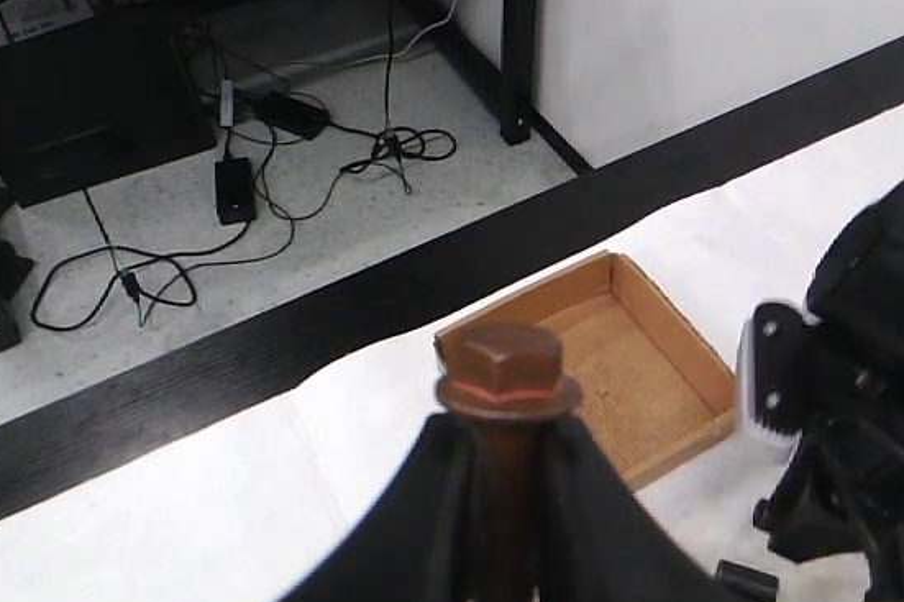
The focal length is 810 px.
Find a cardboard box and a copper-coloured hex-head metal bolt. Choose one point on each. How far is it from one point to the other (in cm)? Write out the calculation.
Cardboard box: pixel (657, 386), depth ~ 57.2 cm
Copper-coloured hex-head metal bolt: pixel (504, 383), depth ~ 10.4 cm
Gap across the image ~ 14.1 cm
Depth gap = 57.2 - 10.4 = 46.8 cm
Total distance = sqrt(gap across the image**2 + depth gap**2) = sqrt(14.1**2 + 46.8**2) = 48.9 cm
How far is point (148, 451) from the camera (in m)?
0.55
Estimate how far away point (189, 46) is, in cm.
201.1
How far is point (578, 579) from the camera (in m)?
0.08
